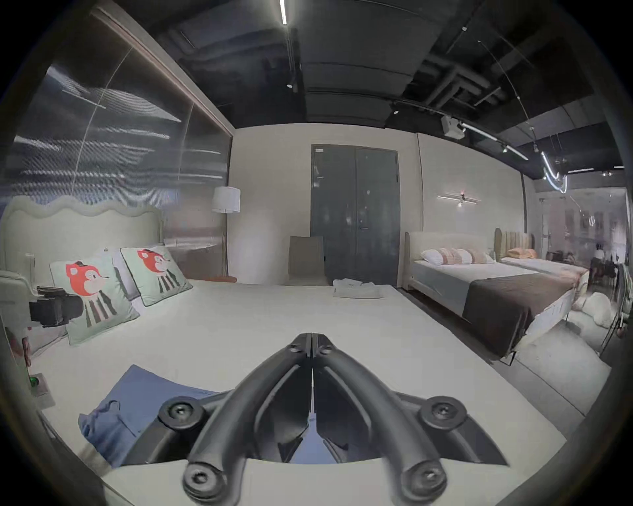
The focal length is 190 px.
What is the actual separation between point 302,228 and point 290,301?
193.7 centimetres

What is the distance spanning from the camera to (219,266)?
2.62 meters

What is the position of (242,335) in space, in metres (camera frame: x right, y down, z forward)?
(-0.280, 0.307, 0.630)

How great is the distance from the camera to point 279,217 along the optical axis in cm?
280.8

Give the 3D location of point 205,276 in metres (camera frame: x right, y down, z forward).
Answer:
(-1.508, 0.307, 2.246)

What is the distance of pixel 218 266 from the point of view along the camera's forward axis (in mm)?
2569

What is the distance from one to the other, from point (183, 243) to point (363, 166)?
2.79 metres

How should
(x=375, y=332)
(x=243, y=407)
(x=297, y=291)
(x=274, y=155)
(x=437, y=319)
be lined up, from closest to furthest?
(x=243, y=407)
(x=375, y=332)
(x=297, y=291)
(x=437, y=319)
(x=274, y=155)

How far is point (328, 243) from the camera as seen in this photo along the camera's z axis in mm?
2874

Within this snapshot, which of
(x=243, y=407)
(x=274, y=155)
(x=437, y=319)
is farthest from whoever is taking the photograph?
(x=274, y=155)

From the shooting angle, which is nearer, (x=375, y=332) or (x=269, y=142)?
(x=375, y=332)

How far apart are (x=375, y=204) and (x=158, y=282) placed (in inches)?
113.47

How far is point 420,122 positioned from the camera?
264.3 cm

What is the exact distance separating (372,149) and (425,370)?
10.386 ft

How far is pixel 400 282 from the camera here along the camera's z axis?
2.96 metres

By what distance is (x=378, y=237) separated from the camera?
9.455 ft

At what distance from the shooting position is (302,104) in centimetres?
258.9

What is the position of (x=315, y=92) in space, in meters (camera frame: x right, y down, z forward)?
(-0.017, -2.148, 1.888)

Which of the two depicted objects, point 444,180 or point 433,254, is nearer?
point 433,254

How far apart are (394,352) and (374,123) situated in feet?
10.91

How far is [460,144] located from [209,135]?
4.54 meters

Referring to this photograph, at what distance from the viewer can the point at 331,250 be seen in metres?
2.89

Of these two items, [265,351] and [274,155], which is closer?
[265,351]
